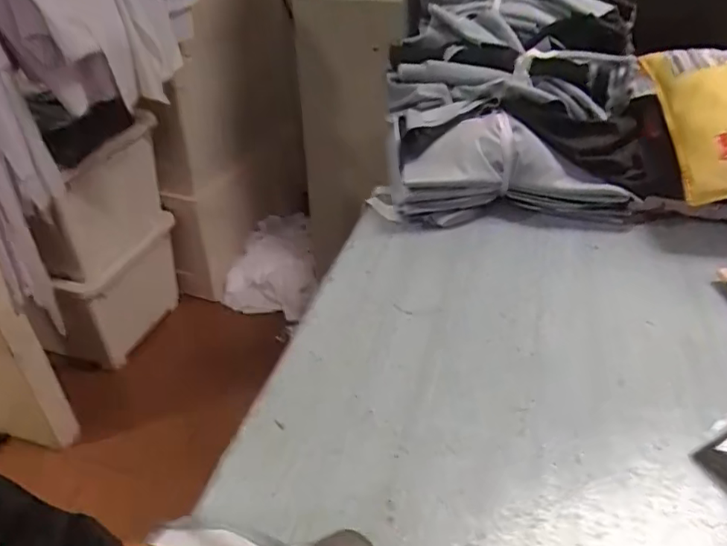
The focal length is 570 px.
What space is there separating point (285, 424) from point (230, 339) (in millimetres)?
1077

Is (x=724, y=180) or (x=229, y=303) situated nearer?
(x=724, y=180)

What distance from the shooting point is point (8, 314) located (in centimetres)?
115.6

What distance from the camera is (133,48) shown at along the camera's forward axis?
1.087 metres

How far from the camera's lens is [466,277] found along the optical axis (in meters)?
0.625

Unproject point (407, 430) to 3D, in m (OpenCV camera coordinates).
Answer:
(0.035, 0.127, 0.458)

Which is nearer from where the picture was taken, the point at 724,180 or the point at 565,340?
the point at 565,340

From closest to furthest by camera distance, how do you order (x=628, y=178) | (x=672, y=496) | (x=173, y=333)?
(x=672, y=496)
(x=628, y=178)
(x=173, y=333)

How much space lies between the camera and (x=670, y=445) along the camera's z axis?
0.441 metres

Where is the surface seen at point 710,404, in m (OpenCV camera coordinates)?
(0.291, 0.110, 0.476)

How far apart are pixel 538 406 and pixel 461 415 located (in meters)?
0.067

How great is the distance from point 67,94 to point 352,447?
41.07 inches

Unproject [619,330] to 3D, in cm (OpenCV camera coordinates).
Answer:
(24.9, 5.6, 55.2)

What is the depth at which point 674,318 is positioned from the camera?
0.575 metres

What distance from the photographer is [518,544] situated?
1.260ft

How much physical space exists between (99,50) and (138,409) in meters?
0.833

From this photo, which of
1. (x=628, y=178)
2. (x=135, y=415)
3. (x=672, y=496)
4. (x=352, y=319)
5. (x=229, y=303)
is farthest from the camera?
(x=229, y=303)

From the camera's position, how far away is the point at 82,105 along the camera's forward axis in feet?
3.794

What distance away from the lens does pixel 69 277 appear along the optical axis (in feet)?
4.514

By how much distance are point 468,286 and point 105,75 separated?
37.50 inches

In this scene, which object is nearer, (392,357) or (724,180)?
(392,357)

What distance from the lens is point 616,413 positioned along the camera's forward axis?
1.539 ft

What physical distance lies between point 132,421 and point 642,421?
125.6cm
